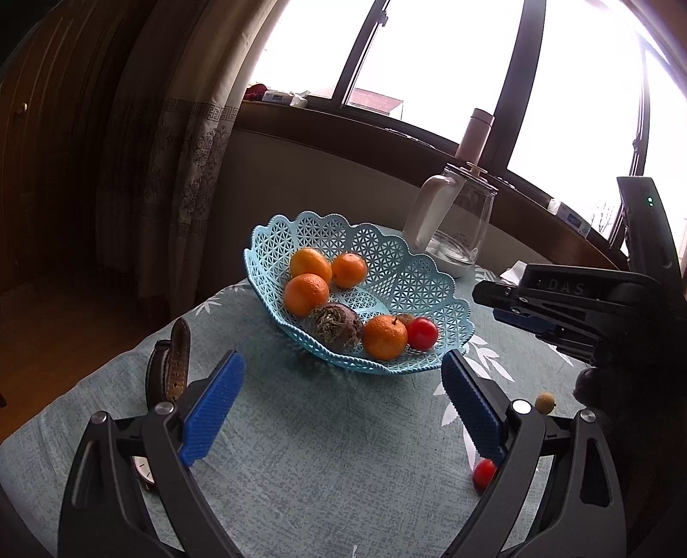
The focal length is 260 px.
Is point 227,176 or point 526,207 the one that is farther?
point 227,176

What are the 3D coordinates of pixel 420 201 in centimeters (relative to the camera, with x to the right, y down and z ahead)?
(12.2, -12.5, 38.4)

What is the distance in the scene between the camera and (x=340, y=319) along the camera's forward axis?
18.5 cm

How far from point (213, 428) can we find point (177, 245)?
3.050 ft

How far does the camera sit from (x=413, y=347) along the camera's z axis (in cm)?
22.2

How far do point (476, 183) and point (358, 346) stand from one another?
349 mm

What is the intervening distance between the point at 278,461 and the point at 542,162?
95.5 cm

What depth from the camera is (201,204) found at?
30.73 inches

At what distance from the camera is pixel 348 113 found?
29.43 inches

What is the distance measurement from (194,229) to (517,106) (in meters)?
1.15

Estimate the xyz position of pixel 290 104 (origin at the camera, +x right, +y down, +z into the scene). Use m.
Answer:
(-0.162, -0.559, 0.688)

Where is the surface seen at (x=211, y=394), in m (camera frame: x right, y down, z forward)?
(-0.045, 0.039, 0.078)

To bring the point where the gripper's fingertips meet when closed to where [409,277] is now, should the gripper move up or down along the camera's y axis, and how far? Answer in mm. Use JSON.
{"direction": "up", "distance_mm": 40}

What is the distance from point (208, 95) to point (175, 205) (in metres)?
0.40

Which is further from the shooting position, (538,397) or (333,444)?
(538,397)

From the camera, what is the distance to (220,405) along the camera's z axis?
83mm

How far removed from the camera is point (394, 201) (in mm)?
674

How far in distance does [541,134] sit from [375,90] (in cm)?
57.4

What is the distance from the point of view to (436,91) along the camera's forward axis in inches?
25.71

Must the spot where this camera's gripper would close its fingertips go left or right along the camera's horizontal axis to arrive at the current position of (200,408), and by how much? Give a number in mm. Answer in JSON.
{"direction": "left", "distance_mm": 45}

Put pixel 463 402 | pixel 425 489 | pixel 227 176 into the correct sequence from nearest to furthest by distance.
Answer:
pixel 463 402
pixel 425 489
pixel 227 176

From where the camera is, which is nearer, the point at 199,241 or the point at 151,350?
the point at 151,350

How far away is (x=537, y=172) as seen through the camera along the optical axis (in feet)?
2.02

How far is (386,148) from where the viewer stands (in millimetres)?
634

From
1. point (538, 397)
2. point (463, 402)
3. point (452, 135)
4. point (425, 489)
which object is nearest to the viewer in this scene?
point (463, 402)

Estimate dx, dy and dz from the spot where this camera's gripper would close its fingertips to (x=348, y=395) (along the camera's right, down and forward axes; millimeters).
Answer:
(6, 49, 51)

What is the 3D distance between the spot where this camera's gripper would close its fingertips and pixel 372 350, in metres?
0.09
